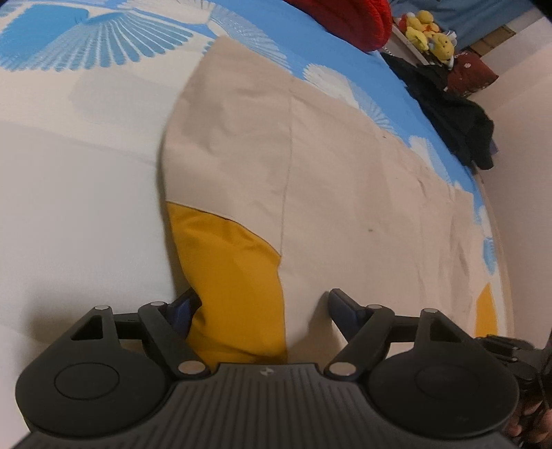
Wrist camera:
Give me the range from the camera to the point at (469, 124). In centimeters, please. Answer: 77.4 cm
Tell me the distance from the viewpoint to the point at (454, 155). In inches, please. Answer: 33.1 in
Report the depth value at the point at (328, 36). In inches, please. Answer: 19.9 in
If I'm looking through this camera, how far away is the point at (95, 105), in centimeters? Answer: 14.8 cm
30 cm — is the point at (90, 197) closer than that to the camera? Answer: yes
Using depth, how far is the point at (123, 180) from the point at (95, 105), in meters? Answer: 0.076 m
